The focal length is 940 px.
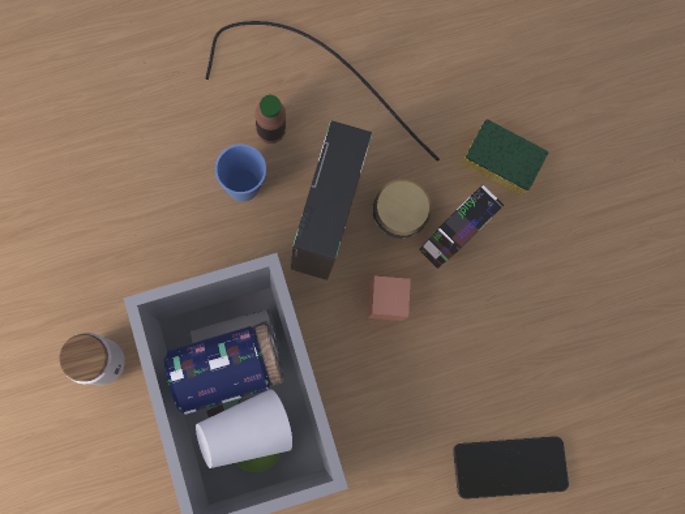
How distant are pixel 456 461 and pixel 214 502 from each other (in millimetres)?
349

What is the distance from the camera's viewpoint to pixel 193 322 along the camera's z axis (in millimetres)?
1381

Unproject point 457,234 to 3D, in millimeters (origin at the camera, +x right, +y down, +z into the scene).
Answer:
(150, -30, 1246)

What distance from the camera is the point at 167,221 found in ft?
4.609

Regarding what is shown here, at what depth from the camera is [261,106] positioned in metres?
1.315

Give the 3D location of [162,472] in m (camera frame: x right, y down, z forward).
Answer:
(-0.258, 0.309, 1.349)

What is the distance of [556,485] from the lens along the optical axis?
1.376 m

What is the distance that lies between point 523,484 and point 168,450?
530 mm

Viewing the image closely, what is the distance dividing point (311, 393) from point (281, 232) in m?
0.327

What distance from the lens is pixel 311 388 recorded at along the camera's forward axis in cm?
116.4

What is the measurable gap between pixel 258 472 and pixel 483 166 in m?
0.554

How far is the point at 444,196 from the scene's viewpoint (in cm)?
143.9

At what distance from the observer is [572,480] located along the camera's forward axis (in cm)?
138.7

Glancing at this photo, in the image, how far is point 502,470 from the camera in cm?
137.4

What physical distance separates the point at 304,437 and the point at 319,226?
34.3 cm

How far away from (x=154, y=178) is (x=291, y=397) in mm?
388

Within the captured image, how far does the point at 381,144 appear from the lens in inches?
56.91

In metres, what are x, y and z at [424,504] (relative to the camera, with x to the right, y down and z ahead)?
(0.116, 0.352, 1.368)
